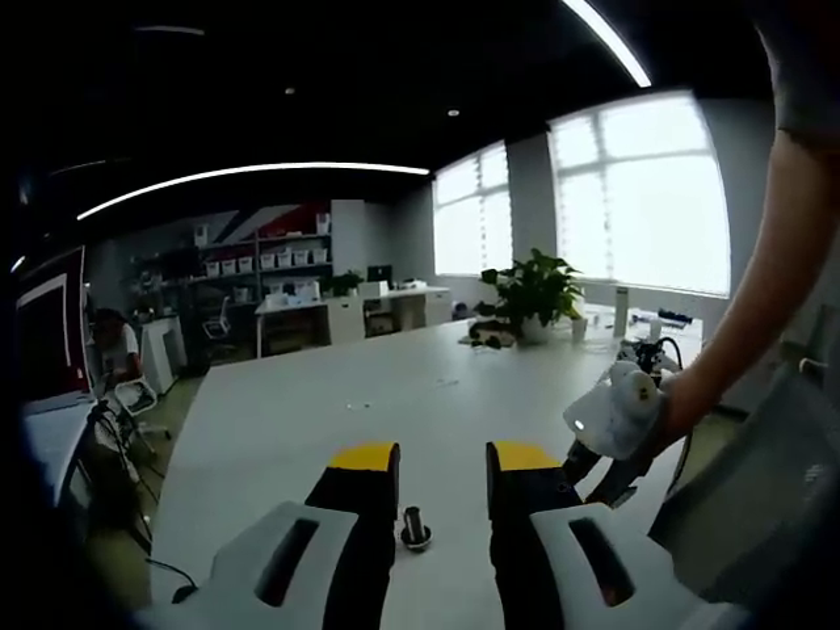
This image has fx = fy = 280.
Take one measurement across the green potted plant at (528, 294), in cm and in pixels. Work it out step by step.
Physical size ≈ 33.8 cm
Endpoints: (513, 262), (548, 337)
Apparent size = √((548 − 513)² + (337 − 262)²) = 83 px
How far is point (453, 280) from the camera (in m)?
4.413
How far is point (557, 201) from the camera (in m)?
2.529
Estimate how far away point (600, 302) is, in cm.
233.7
